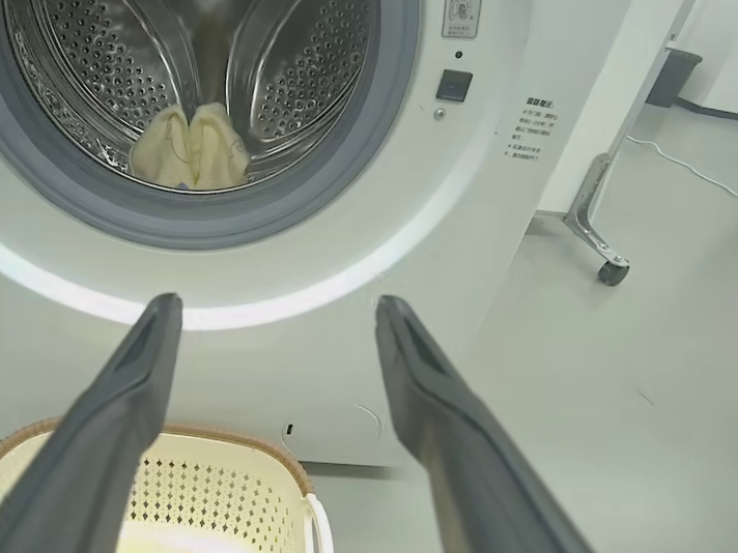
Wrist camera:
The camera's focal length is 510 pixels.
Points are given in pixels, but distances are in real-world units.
Let me check the distance from point (681,137) to point (530,492).

Around 108.0 inches.

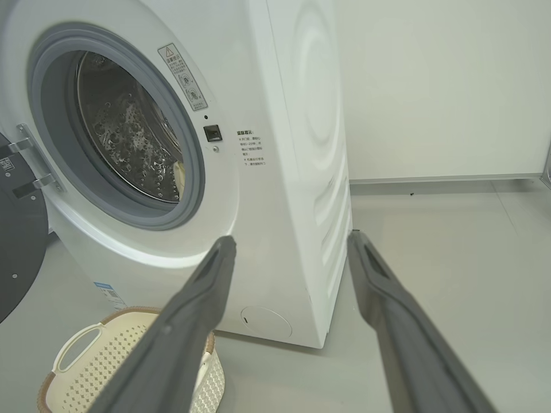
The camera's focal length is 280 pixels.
Let me check the distance from point (27,58) to point (477,328).

Around 36.8 inches.

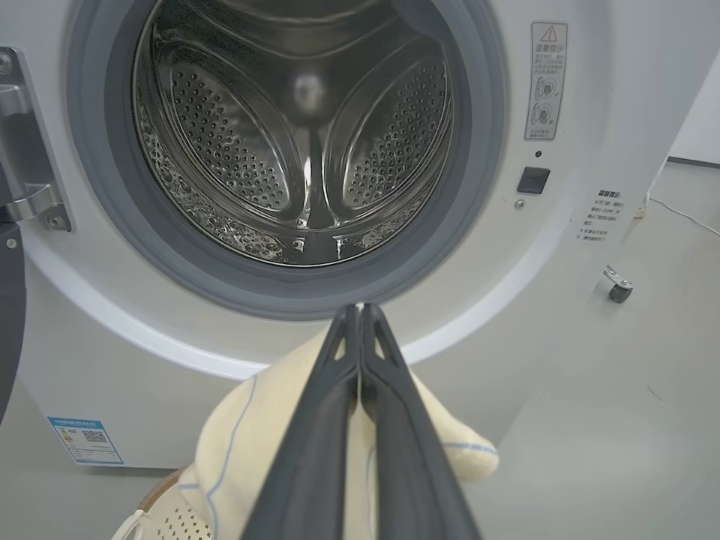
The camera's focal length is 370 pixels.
Let me check the distance from point (53,65) to point (560,399).

Around 34.2 inches.

